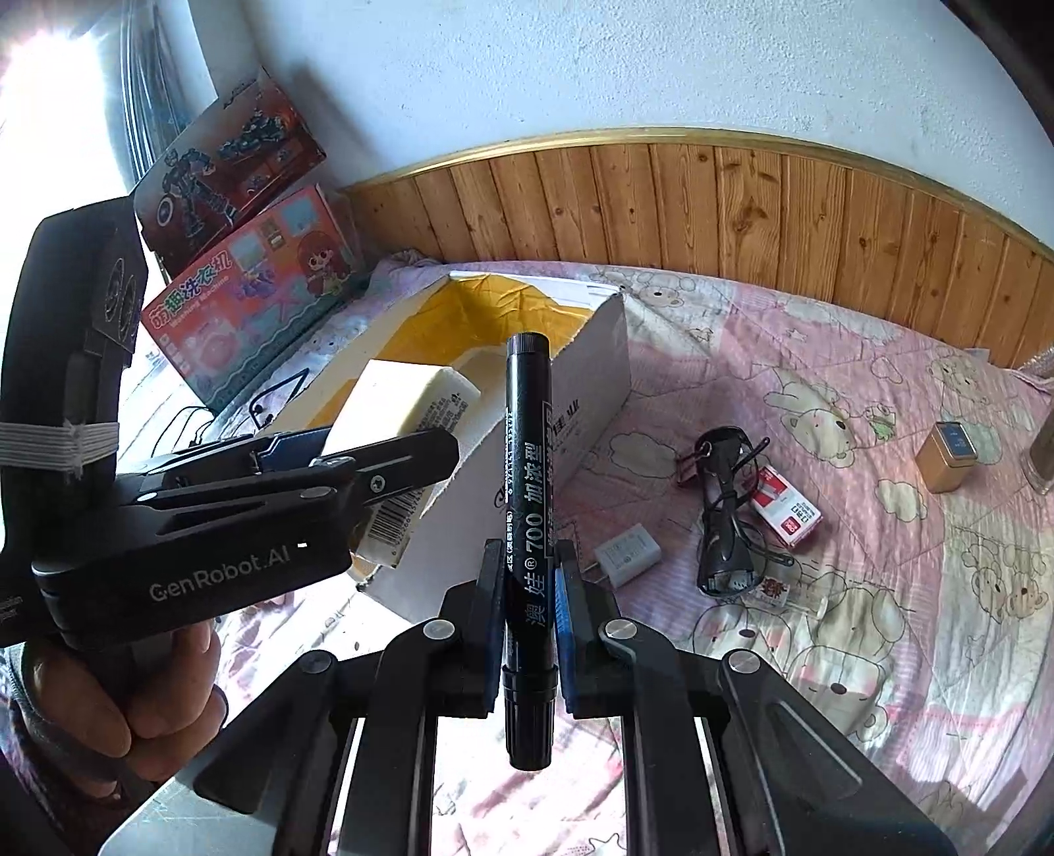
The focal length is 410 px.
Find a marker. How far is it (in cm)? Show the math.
Location: (527, 501)
Opposite edges: (504, 551), (553, 551)
Size in the image = 553 - 504 = 49 px
Physical size ≈ 1.4 cm
Distance = focal length × physical size / size in the image = 410 × 1.4 / 49 = 11.7 cm
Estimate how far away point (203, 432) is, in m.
0.58
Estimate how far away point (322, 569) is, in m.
0.08
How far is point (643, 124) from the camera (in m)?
0.40
